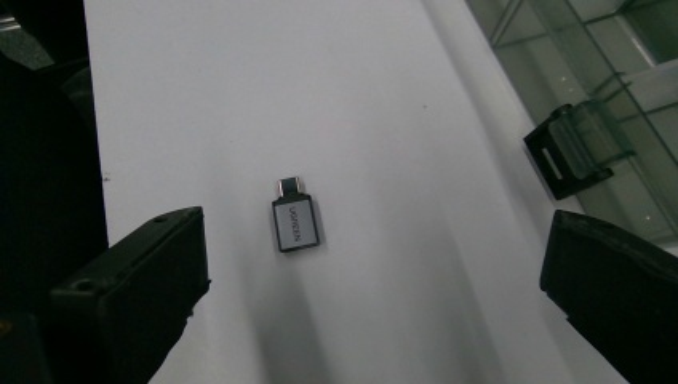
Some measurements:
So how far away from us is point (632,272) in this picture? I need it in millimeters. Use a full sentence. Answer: The depth of point (632,272) is 63 millimeters.
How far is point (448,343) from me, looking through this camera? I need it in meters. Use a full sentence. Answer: In camera coordinates, point (448,343) has a depth of 0.12 meters.
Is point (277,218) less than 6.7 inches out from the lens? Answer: Yes.
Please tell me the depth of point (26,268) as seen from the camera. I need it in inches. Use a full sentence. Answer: Point (26,268) is at a depth of 6 inches.
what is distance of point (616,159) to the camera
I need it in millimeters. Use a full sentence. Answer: Relative to the camera, point (616,159) sits at a depth of 102 millimeters.
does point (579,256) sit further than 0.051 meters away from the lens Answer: Yes.
